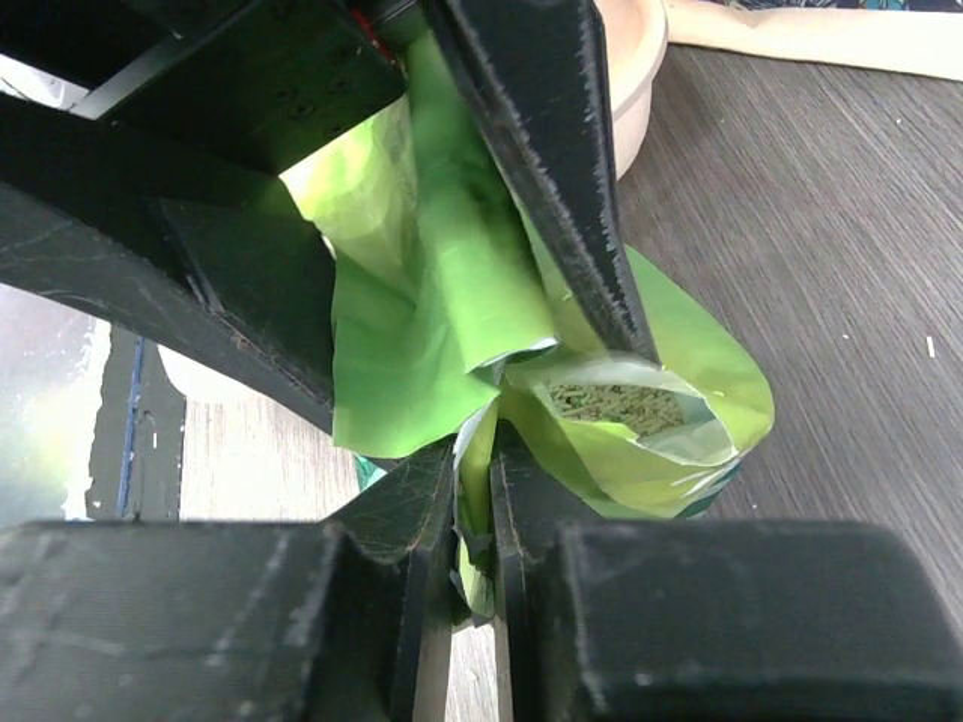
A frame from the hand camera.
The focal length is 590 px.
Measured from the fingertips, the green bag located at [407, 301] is 3.8 cm away.
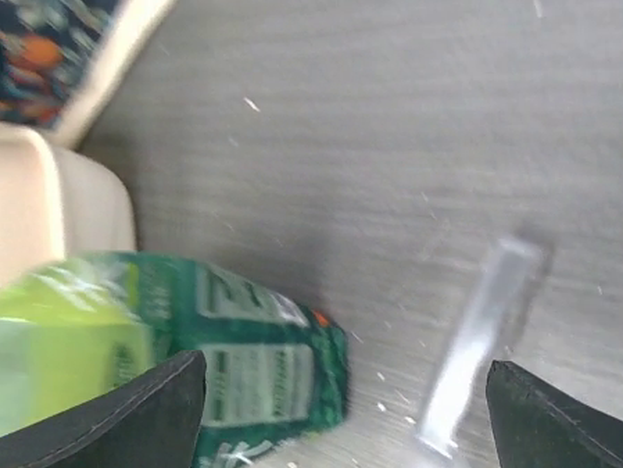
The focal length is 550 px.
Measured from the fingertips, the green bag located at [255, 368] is 17.2 cm away.
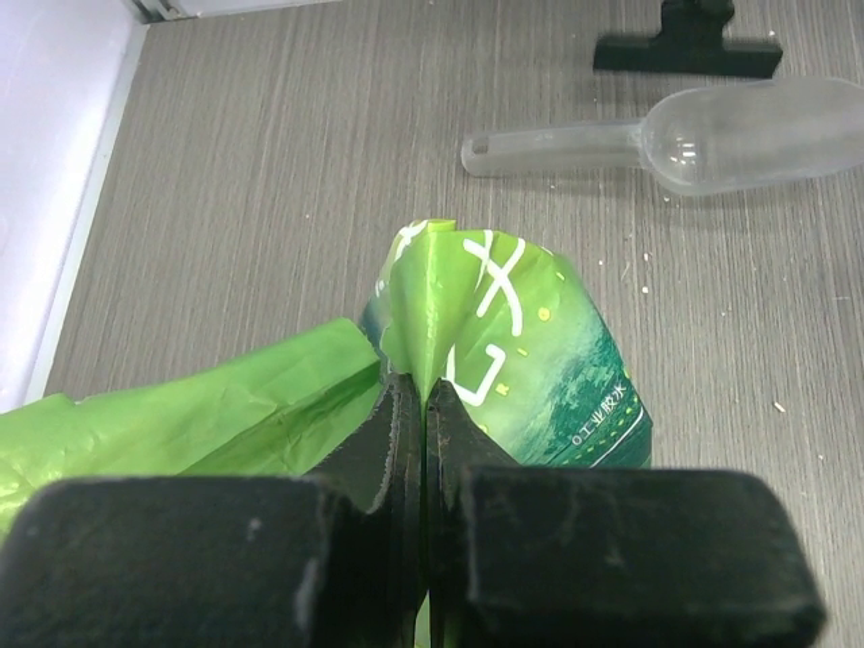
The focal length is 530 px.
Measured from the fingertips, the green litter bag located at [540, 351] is 4.1 cm away.
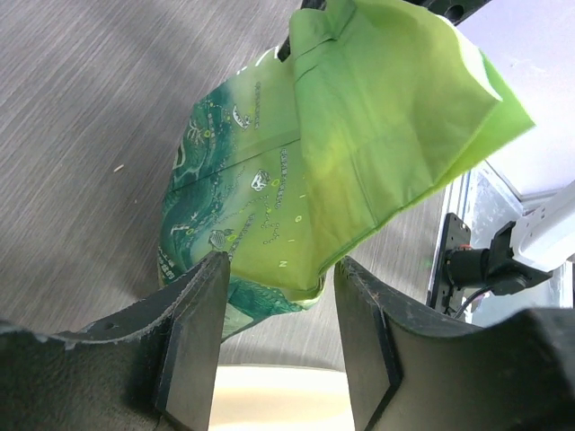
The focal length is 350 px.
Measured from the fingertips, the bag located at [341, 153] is 5.1 cm away.
